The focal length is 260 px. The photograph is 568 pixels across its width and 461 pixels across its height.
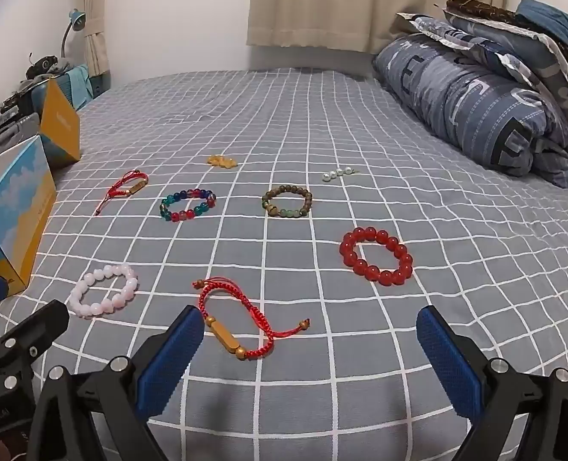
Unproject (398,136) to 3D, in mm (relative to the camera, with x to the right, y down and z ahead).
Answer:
(283, -241, 589)

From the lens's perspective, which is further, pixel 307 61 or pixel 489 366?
pixel 307 61

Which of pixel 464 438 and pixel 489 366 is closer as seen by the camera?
pixel 489 366

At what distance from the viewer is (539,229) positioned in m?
0.271

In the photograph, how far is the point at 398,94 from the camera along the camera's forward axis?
84.3 centimetres

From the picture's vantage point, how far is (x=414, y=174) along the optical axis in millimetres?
382

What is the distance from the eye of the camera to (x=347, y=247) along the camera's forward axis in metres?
0.256

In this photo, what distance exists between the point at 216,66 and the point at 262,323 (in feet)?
4.236

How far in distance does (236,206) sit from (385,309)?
0.200 metres

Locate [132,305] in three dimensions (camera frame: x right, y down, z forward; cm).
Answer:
(-13.2, 6.3, 19.4)

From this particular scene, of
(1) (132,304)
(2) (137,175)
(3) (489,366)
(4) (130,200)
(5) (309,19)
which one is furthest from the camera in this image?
(5) (309,19)

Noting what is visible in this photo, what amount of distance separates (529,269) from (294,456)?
0.321m

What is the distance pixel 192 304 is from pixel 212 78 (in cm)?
111.2

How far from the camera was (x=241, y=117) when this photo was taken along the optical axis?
659mm

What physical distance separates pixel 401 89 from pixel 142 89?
1106 millimetres

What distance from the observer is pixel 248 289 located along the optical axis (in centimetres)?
21.9

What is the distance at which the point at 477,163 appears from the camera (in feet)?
1.616

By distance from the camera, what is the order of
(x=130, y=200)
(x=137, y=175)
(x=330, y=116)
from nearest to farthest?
(x=130, y=200) → (x=137, y=175) → (x=330, y=116)

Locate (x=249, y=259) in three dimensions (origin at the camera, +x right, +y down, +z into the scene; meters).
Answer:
(-0.032, 0.027, 0.246)

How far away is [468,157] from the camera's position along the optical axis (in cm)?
52.1

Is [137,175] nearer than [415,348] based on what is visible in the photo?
No

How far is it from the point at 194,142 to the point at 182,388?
47.0 centimetres

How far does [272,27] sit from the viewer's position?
2.897 ft
